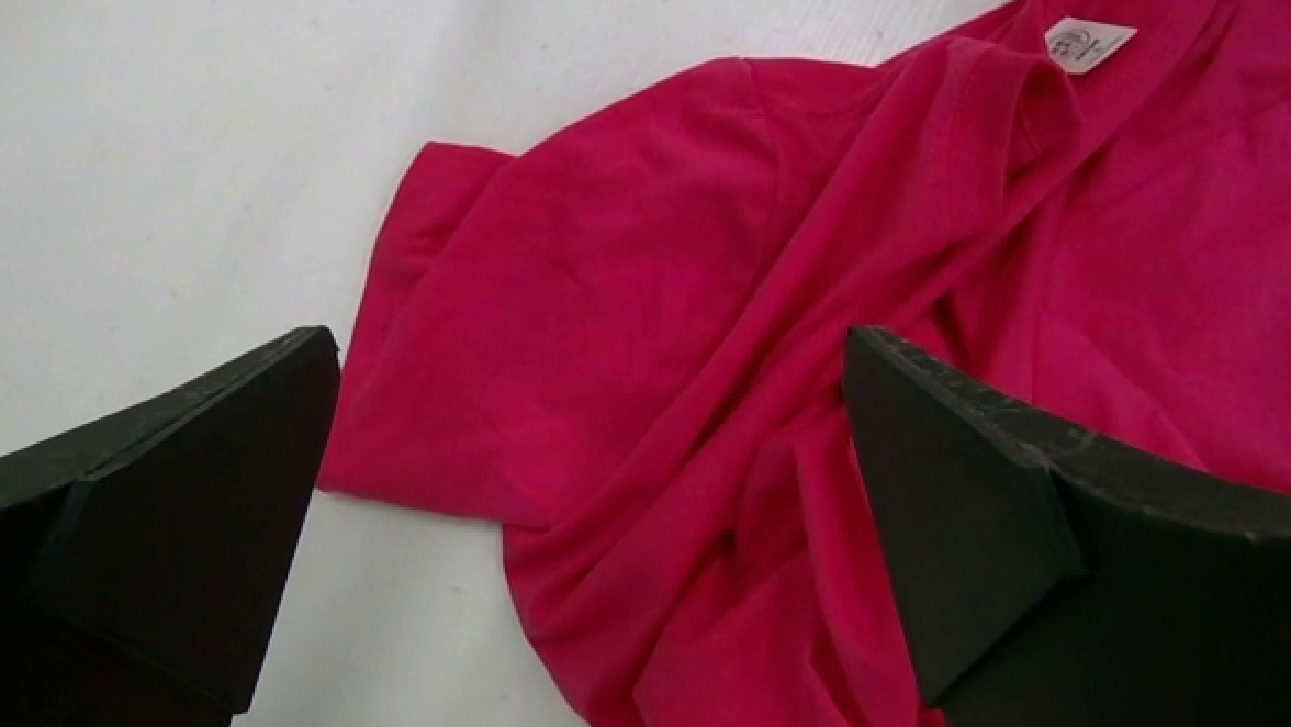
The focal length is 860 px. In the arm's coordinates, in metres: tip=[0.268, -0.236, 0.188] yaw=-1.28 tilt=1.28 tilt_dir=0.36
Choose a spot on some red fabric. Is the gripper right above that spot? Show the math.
Red fabric: at (593, 365)
Going straight down, the gripper lands at: (708, 459)
Gap right in the picture: about -0.043 m
Gap up in the picture: about 0.038 m
Picture right, in the arm's axes = (cos(yaw), sin(yaw)) = (cos(-1.28), sin(-1.28)) = (0.287, -0.958)
Picture up, in the arm's axes = (-sin(yaw), cos(yaw)) = (0.958, 0.287)
Move = gap right * picture right + gap up * picture up = -0.043 * (0.287, -0.958) + 0.038 * (0.958, 0.287) = (0.024, 0.052) m
Target = tip + move = (0.268, -0.236) + (0.024, 0.052) = (0.292, -0.184) m
Distance to move = sqrt(0.024^2 + 0.052^2) = 0.057 m
Lined up (within 0.02 m)? 0.057 >= 0.02, so no
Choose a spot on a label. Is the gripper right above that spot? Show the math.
Label: at (1081, 42)
Going straight down, the gripper lands at: (708, 459)
Gap right in the picture: about 0.142 m
Gap up in the picture: about 0.142 m
Picture right, in the arm's axes = (cos(yaw), sin(yaw)) = (cos(-1.28), sin(-1.28)) = (0.287, -0.958)
Picture up, in the arm's axes = (-sin(yaw), cos(yaw)) = (0.958, 0.287)
Move = gap right * picture right + gap up * picture up = 0.142 * (0.287, -0.958) + 0.142 * (0.958, 0.287) = (0.177, -0.095) m
Target = tip + move = (0.268, -0.236) + (0.177, -0.095) = (0.445, -0.331) m
Distance to move = sqrt(0.177^2 + (-0.095)^2) = 0.201 m
Lined up (within 0.02 m)? 0.201 >= 0.02, so no
